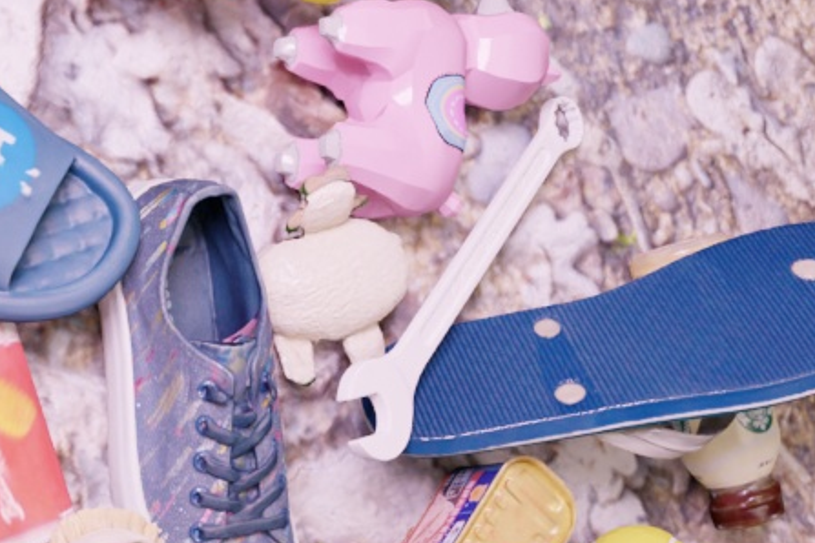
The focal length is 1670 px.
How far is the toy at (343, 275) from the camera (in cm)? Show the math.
Edges: (311, 177), (311, 383)
Actual span across the line of sight ≈ 10.2 cm
Span in the image = 383 − 177 = 206 px
Distance = focal length × actual span / span in the image = 1670 × 10.2 / 206 = 82.7 cm
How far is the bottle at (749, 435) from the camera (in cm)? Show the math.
Edges: (676, 242), (751, 528)
Actual span across the line of sight ≈ 16.5 cm
Span in the image = √((751 − 676)² + (528 − 242)²) = 296 px
Distance = focal length × actual span / span in the image = 1670 × 16.5 / 296 = 93.1 cm
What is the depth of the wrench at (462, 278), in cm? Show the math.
Edges: (558, 96), (353, 451)
Actual span across the line of sight ≈ 21.1 cm
Span in the image = √((558 − 353)² + (451 − 96)²) = 410 px
Distance = focal length × actual span / span in the image = 1670 × 21.1 / 410 = 85.9 cm
